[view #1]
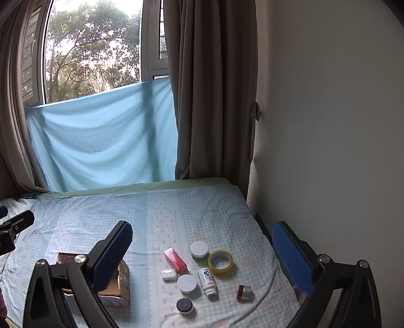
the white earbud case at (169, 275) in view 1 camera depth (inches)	19.8
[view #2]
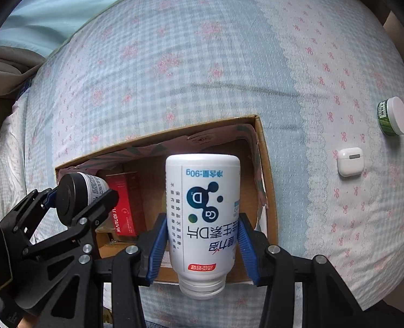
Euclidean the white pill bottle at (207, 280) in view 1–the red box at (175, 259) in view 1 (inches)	5.9
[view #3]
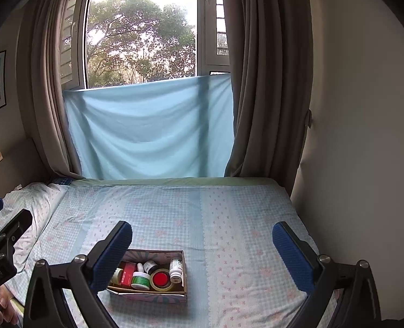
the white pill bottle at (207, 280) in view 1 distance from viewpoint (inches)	18.3
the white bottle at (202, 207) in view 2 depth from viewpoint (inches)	3.2
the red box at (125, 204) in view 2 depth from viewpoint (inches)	9.1
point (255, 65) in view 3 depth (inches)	27.7
